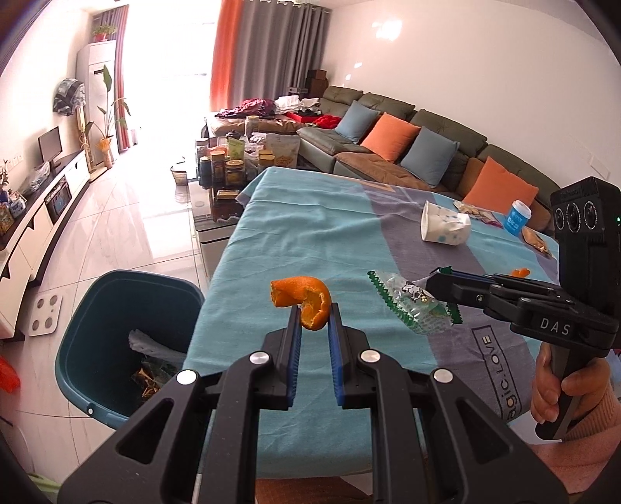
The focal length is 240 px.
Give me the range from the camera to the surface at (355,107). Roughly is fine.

211 centimeters

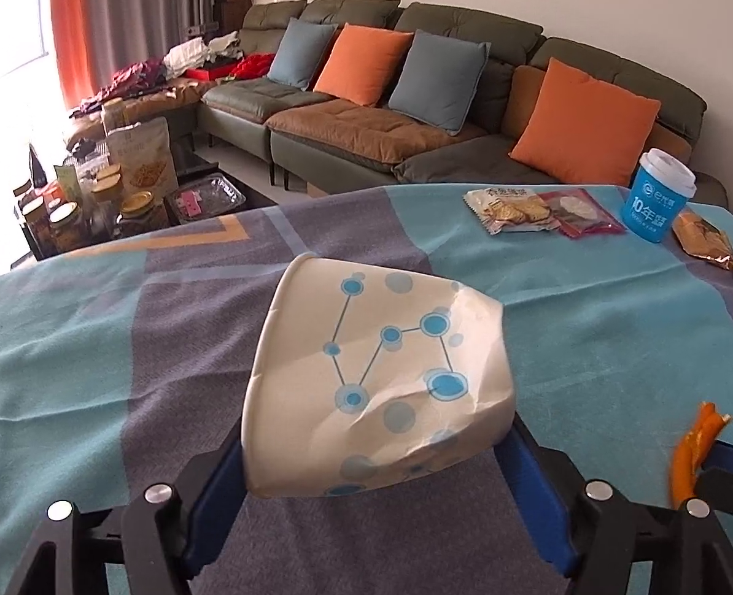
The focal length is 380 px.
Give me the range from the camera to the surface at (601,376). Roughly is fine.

17 centimeters

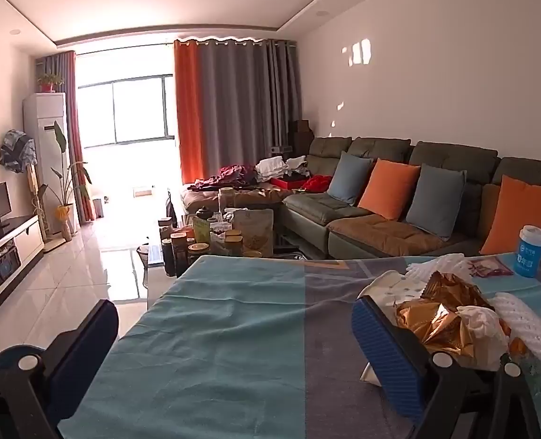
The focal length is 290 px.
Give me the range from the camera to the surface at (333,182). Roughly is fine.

251 centimeters

